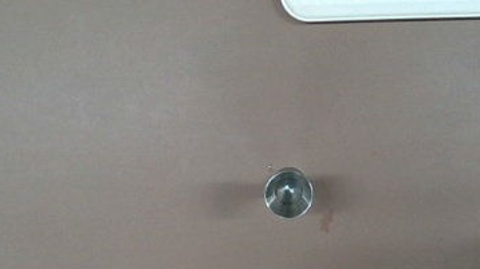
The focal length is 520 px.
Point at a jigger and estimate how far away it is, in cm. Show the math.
Location: (288, 194)
Endpoints: (270, 176), (306, 212)
Span in the image = √((306 − 270)² + (212 − 176)²) = 51 px
Actual span ≈ 5.1 cm
Distance from the camera = focal length × actual span ÷ span in the image = 520 × 5.1 ÷ 51 = 52.0 cm
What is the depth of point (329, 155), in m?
0.622
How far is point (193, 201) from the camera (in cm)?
63.6
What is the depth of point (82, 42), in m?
0.617
